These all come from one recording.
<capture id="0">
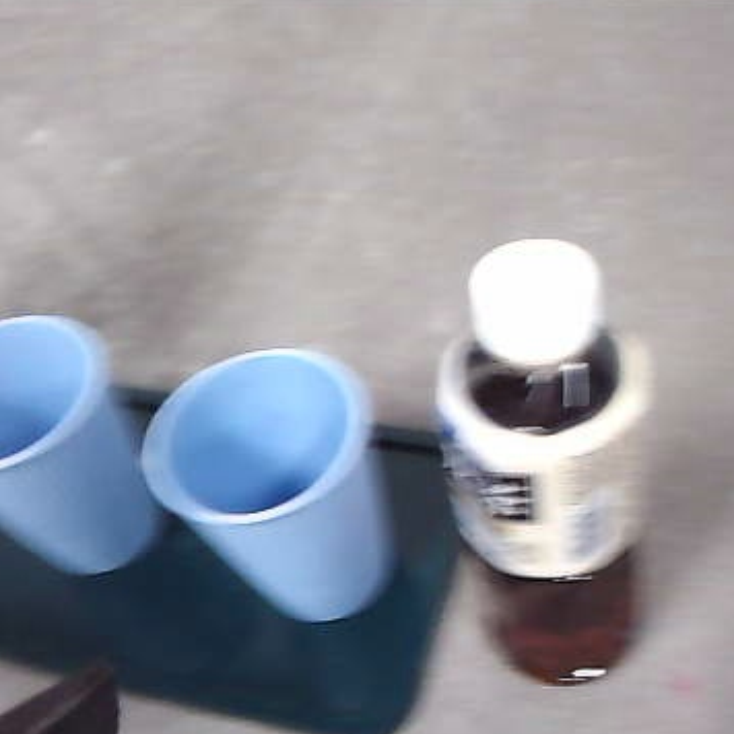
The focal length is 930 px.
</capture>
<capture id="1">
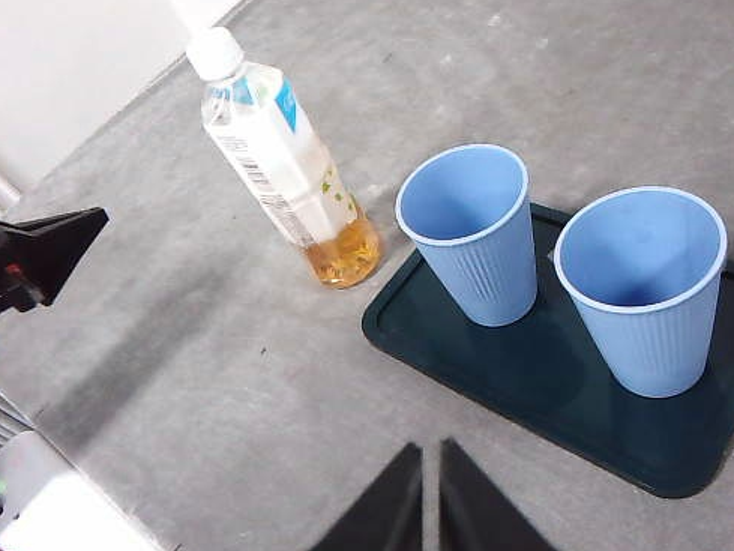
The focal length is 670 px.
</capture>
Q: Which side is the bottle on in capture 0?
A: right
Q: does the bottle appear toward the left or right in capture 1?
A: left
